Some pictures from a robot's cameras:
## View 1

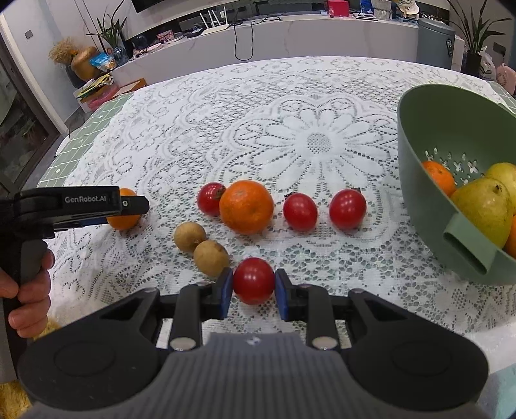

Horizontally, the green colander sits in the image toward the right.
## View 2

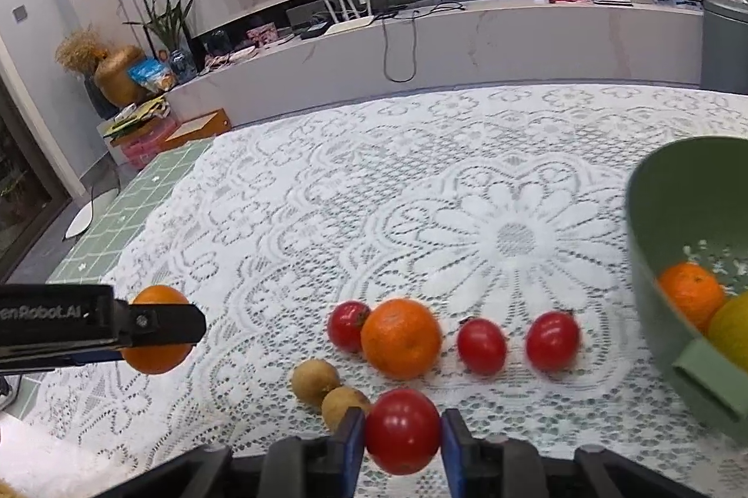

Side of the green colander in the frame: right.
